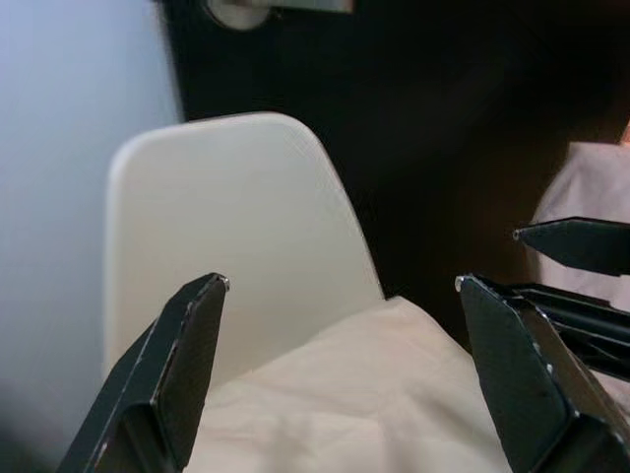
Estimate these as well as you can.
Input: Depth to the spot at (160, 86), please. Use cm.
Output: approx. 41.6 centimetres
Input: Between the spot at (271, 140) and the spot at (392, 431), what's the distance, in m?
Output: approx. 0.303 metres
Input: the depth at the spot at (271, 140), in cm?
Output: approx. 42.9 centimetres
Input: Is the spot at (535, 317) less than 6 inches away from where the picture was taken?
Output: yes
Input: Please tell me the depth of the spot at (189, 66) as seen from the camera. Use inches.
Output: approx. 14.9 inches
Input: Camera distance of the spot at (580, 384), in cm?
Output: approx. 6.5 centimetres
